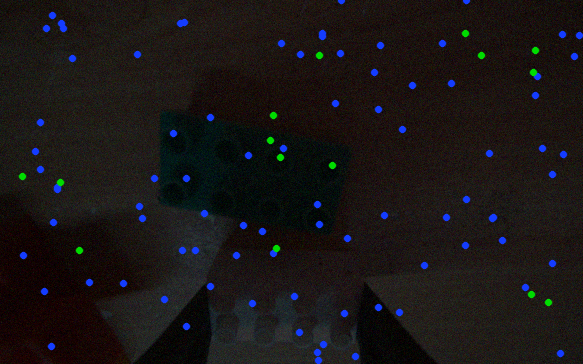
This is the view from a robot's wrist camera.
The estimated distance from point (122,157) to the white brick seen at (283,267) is eighty-five millimetres.
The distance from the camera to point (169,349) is sixty-one millimetres.
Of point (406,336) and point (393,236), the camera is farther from point (393,236).
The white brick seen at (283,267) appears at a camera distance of eighty-nine millimetres.
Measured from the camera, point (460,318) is one hundred twelve millimetres away.
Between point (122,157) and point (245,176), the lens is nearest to point (245,176).
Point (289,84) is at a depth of eighty-two millimetres.
